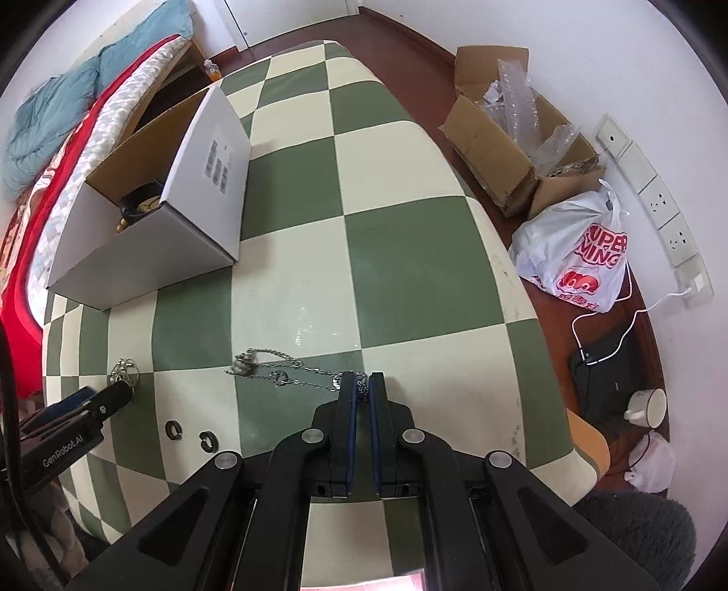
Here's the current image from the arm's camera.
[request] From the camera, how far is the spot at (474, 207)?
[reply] I'd estimate 0.155 m.
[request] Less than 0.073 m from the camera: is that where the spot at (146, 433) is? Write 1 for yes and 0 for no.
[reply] 0
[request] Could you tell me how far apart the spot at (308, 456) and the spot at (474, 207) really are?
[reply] My estimate is 0.158 m.
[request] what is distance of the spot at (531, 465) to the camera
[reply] Depth: 0.112 m.
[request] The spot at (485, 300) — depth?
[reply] I'd estimate 0.139 m.
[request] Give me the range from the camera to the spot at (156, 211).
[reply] About 0.101 m from the camera.
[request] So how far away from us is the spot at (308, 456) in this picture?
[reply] The camera is 0.069 m from the spot at (308, 456).
